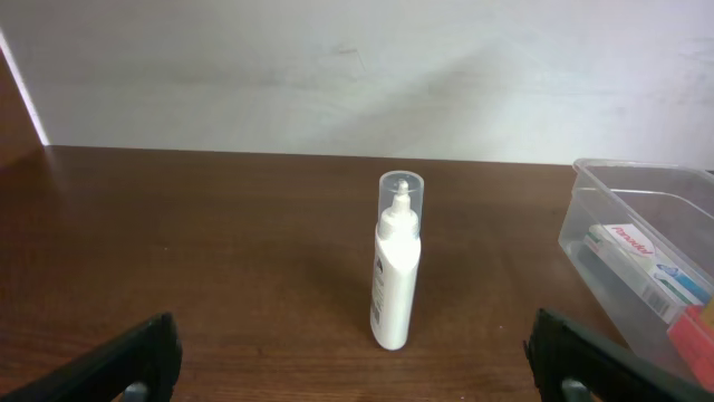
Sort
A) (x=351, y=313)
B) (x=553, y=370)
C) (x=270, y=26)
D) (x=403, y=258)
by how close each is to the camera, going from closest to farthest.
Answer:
(x=553, y=370), (x=403, y=258), (x=351, y=313), (x=270, y=26)

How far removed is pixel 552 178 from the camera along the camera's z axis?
575 mm

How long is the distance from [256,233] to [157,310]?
133 millimetres

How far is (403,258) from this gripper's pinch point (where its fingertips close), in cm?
14.9

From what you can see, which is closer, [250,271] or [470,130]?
[250,271]

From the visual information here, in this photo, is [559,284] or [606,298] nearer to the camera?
[606,298]

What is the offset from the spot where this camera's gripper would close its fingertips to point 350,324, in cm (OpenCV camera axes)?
(-0.6, 7.1, 21.6)

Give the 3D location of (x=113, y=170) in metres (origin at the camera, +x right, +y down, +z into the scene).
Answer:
(-0.376, -0.049, 0.551)

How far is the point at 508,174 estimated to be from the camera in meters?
0.582

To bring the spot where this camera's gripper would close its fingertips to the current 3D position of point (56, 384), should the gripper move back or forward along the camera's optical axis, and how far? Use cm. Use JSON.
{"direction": "back", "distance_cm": 3.5}

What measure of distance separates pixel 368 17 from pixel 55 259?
19.05 inches

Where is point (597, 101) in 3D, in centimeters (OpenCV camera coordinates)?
(37.9, -16.0, 56.9)

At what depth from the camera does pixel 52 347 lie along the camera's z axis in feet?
0.920

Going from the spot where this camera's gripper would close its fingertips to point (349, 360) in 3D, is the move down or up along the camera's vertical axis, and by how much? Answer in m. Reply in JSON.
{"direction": "down", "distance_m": 0.089}

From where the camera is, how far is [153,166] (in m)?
0.566

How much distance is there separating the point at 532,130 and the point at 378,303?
46.7 cm

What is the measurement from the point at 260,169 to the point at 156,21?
259 mm

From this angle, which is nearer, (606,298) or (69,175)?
(606,298)

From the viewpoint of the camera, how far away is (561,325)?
0.270 ft

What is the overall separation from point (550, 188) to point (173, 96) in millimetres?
607

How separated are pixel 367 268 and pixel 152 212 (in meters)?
0.285

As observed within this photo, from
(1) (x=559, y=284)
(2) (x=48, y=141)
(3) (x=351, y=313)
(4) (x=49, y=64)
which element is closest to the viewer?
(3) (x=351, y=313)

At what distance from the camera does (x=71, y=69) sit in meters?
0.564

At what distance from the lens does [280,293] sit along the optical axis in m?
0.340

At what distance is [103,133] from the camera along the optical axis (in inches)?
24.20

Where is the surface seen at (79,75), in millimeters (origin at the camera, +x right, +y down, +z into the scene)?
(-441, -201, 567)

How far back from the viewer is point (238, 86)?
0.569 m
